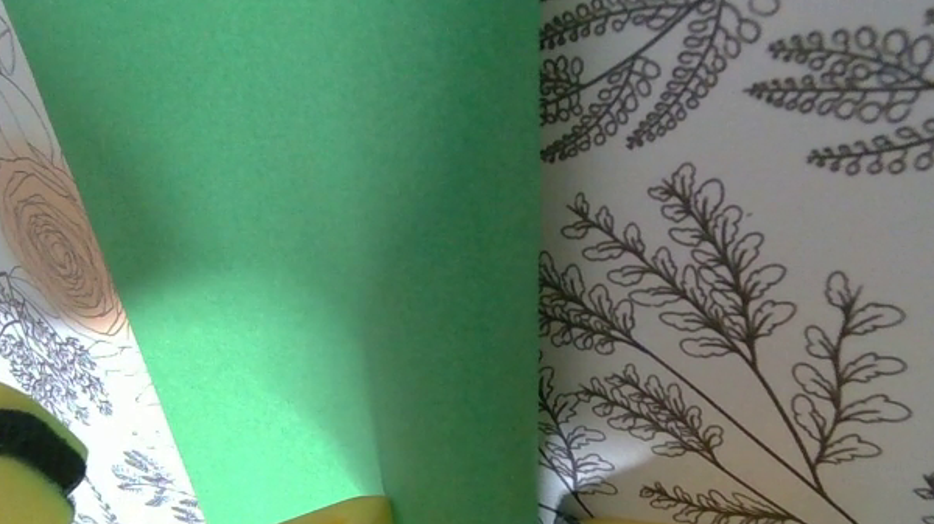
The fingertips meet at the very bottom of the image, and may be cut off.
1. Measure how far the paper at (765, 83) is from the gripper's fingertips. I need it in cm. Round it.
7
2. In which lateral direction, left or right, does the green sheet at (291, 101) sit relative to the gripper?
left
3. which way in the cam pic up or down so the jaws face the green sheet at (291, 101)
up
